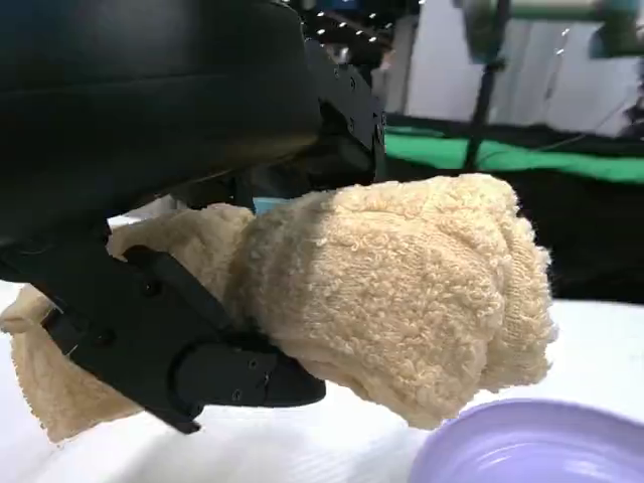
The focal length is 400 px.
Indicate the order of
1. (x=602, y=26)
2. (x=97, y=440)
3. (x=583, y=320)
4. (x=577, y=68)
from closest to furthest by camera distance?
(x=97, y=440) → (x=583, y=320) → (x=602, y=26) → (x=577, y=68)

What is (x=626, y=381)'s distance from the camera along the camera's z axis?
0.30m

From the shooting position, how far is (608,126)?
5.393 ft

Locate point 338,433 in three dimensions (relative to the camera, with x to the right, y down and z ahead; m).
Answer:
(0.007, 0.117, 0.241)

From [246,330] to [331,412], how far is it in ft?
0.58

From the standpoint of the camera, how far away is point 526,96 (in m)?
1.76

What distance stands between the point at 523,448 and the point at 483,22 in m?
1.28

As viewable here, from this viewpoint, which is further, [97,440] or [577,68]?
[577,68]

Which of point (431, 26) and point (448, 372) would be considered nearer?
point (448, 372)

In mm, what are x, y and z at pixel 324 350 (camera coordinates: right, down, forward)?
(-1, 27, 101)

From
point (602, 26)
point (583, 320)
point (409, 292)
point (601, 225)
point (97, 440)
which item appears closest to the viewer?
point (409, 292)

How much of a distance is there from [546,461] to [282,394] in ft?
0.64

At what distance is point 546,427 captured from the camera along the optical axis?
9.22 inches

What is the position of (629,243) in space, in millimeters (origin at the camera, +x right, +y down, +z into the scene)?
(534, 0, 692)

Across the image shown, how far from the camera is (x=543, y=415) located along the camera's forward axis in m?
0.24

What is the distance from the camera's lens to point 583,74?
164.2 cm

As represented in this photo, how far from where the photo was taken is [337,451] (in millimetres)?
229

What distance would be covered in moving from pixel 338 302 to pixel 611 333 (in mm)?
387

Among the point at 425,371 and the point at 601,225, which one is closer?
the point at 425,371

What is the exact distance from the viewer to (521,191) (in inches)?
29.28

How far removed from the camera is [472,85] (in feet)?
6.14

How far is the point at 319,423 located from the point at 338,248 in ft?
0.61
